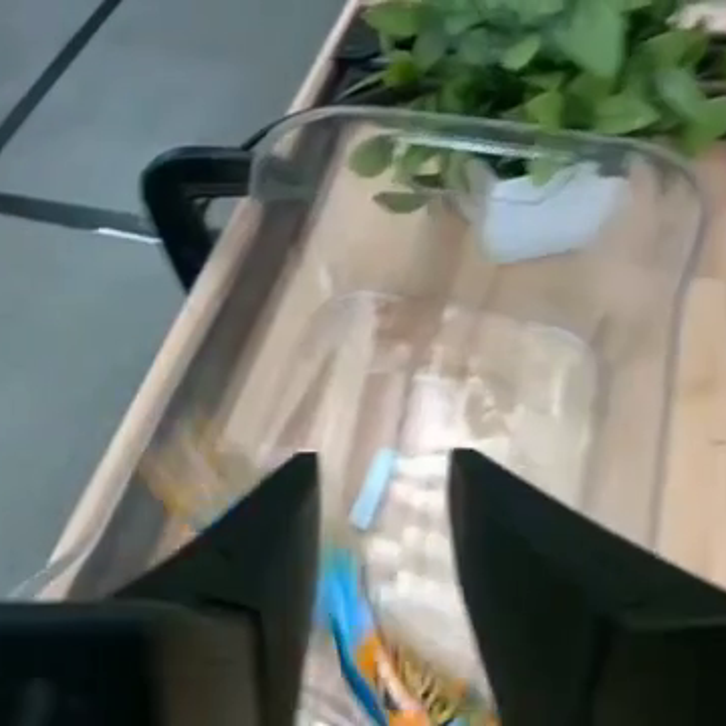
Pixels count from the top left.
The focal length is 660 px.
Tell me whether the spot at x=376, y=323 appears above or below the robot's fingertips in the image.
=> above
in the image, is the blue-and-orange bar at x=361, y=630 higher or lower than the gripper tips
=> lower
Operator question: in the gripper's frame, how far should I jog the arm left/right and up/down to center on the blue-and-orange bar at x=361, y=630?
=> 0.002 meters to the right, then 0.129 meters down
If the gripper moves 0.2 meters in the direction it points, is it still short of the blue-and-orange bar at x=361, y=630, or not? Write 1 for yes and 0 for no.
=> 0
